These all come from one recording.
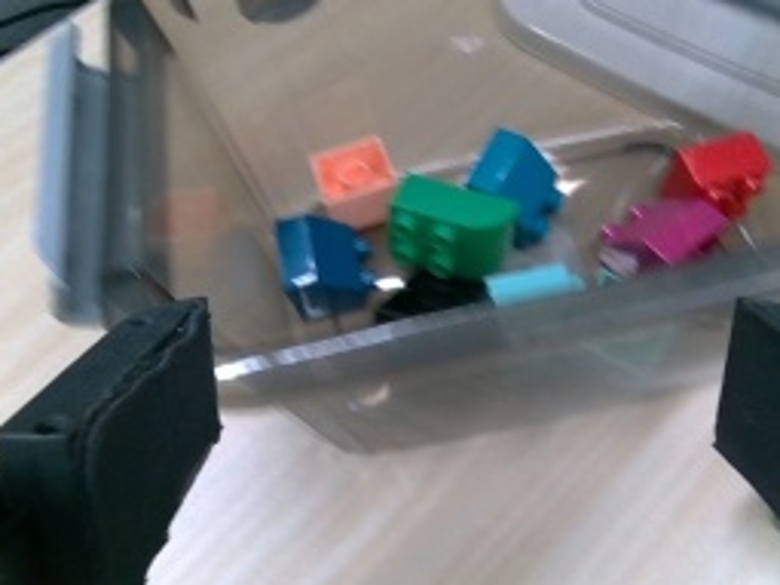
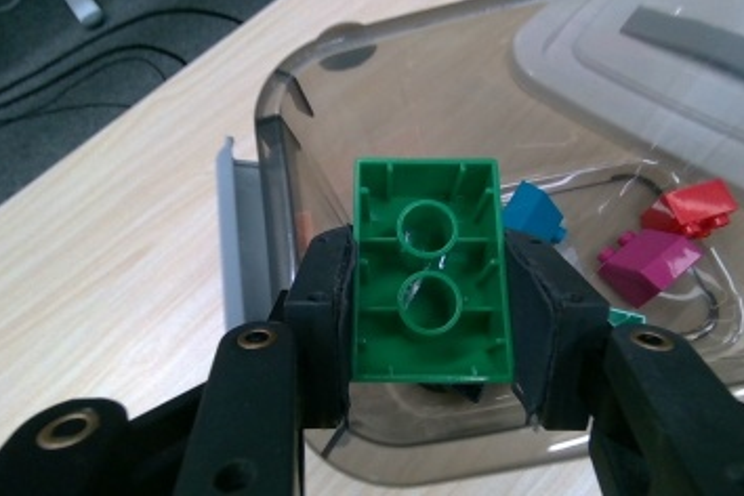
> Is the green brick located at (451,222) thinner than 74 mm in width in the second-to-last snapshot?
Yes.
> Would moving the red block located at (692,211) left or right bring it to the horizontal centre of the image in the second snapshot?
left
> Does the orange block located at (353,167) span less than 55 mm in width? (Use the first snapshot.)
Yes.
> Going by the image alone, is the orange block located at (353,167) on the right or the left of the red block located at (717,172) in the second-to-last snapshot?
left
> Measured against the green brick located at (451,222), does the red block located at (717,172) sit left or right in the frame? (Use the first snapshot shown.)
right
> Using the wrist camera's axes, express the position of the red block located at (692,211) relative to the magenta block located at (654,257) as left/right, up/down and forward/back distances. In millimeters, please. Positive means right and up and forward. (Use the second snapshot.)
+25, +24, +9
